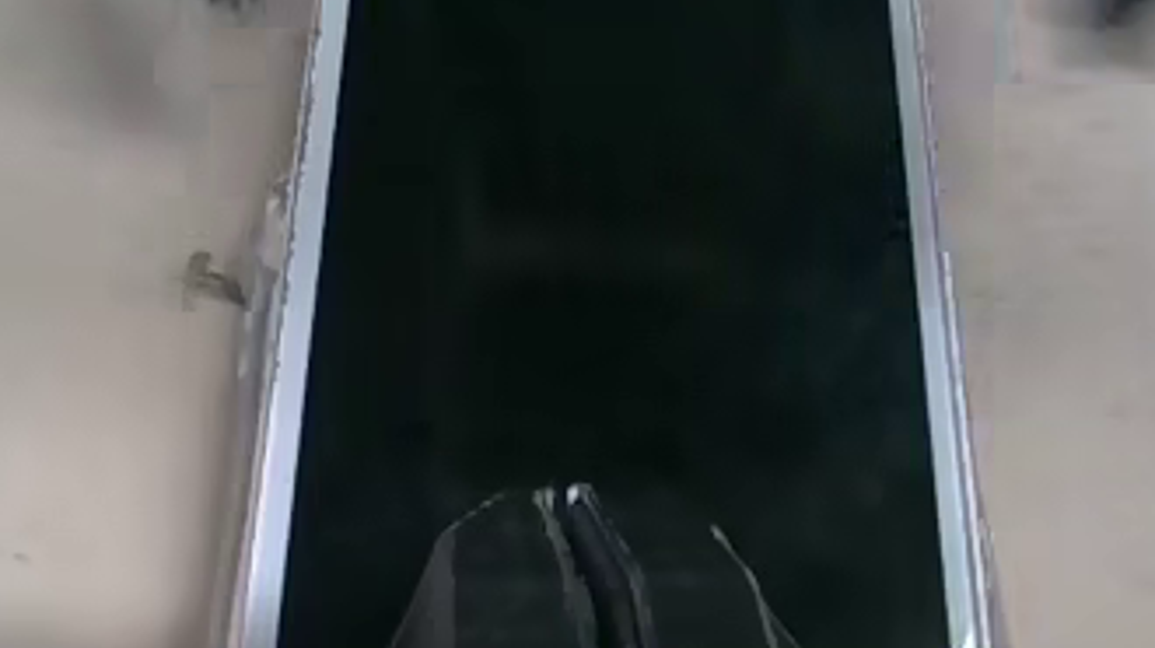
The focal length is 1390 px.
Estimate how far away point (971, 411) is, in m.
0.117
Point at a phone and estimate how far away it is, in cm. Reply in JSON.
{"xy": [680, 334], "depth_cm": 11.4}
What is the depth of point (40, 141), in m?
0.131
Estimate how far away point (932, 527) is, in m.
0.107
